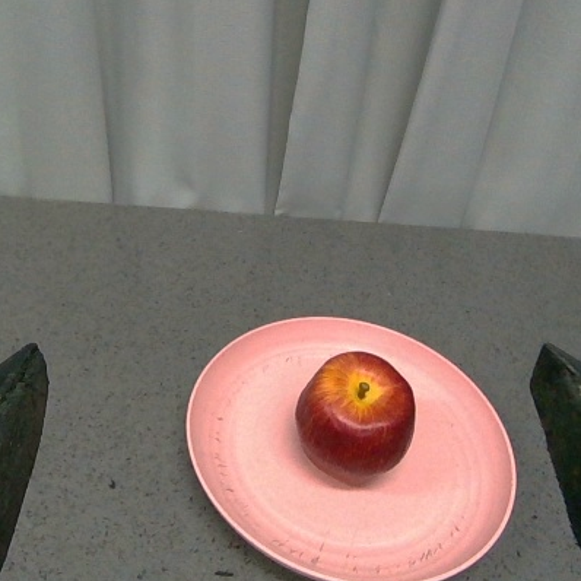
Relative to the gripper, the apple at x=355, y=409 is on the right.
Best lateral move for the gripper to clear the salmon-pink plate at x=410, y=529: left.
